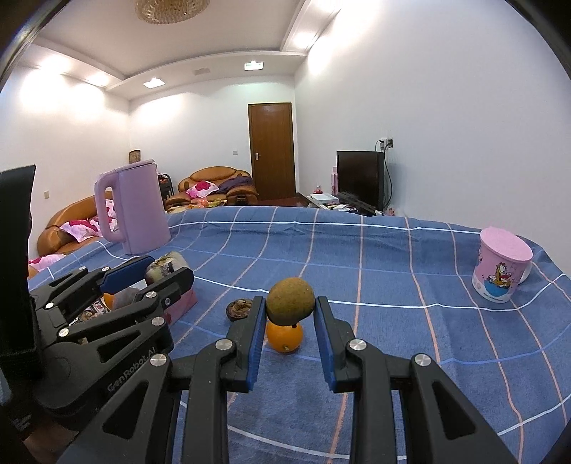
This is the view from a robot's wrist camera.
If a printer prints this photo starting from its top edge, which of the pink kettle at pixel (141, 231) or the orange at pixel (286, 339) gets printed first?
the pink kettle
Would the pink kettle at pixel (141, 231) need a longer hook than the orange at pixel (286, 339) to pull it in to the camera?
yes
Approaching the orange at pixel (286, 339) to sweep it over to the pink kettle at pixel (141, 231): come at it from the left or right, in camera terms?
right
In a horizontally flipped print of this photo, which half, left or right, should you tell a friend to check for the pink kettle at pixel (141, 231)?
right
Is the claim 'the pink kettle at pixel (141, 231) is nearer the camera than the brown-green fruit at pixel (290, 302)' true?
no
